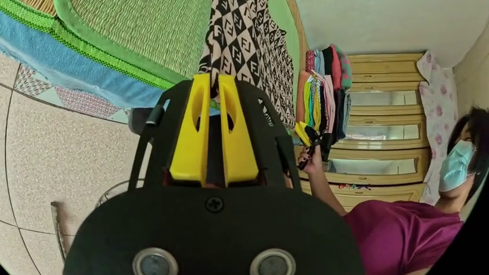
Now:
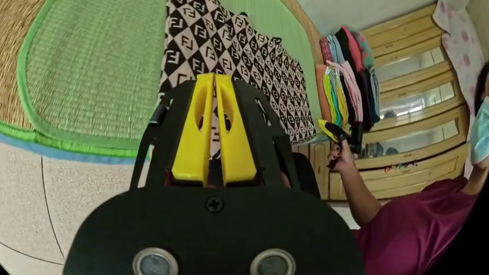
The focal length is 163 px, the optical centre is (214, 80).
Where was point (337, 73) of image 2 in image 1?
[318, 83]
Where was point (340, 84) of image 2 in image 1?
[318, 93]
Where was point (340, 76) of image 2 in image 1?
[320, 87]
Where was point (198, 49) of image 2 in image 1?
[238, 7]
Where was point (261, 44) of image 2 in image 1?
[271, 30]
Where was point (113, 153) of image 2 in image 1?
[142, 76]
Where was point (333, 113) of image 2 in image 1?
[307, 118]
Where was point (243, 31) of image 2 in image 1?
[262, 11]
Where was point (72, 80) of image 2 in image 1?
out of view
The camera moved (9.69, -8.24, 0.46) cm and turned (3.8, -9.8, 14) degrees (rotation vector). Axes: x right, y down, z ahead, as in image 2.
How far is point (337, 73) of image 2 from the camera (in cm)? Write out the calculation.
Match in image 1: (318, 83)
Lens distortion: too large to triangulate
Depth by eye: about 91.4 cm
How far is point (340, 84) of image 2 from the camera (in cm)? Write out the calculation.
Match in image 1: (318, 93)
Lens distortion: too large to triangulate
Depth by eye: about 89.3 cm
